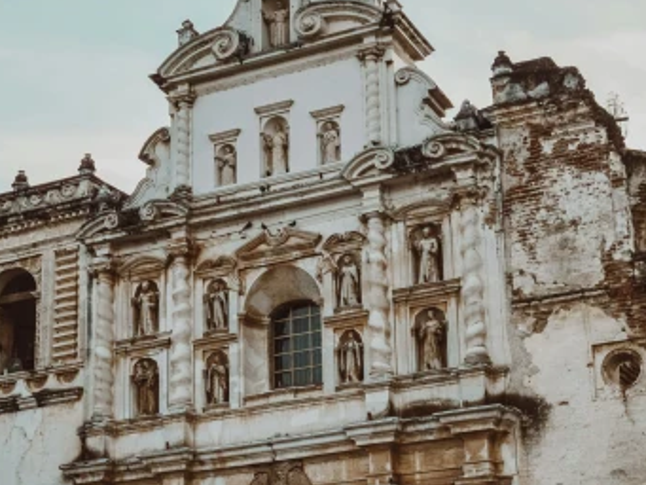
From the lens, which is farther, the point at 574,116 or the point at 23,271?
the point at 23,271

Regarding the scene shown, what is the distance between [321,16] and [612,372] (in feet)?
24.4

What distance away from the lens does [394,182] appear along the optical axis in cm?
2276

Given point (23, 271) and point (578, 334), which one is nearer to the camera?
point (578, 334)

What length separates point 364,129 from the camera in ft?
76.5

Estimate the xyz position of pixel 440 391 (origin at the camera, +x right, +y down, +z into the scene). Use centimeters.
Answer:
(165, 209, 2149)

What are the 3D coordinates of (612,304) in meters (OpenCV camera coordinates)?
(3.95, 0.84, 20.82)

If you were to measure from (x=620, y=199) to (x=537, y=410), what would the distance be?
3149mm

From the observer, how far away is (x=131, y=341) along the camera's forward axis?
954 inches

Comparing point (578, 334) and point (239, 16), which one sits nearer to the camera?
point (578, 334)

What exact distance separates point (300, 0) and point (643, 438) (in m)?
9.07

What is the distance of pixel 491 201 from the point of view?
2217 centimetres

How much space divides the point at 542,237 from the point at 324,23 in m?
5.16

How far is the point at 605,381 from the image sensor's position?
20631 mm

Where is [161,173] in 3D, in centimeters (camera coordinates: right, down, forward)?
(-263, -113, 2514)

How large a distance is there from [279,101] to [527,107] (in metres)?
4.15

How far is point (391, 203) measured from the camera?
22839 millimetres

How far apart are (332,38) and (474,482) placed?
291 inches

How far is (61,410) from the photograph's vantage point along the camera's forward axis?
24289 millimetres

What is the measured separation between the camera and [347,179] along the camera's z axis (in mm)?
22920

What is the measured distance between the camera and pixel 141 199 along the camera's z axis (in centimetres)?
2507
